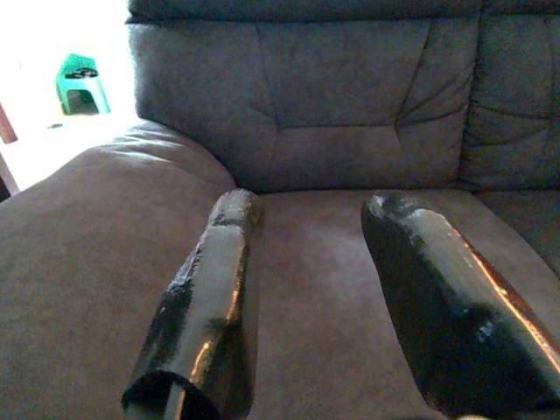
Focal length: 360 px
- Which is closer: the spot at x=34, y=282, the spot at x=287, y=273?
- The closer one is the spot at x=34, y=282.
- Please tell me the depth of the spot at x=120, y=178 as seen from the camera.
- Around 48.1 cm.
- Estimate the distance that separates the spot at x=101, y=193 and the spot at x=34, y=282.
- I'd say 15.3 cm.
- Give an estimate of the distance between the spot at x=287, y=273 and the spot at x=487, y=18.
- The distance is about 59.6 cm.
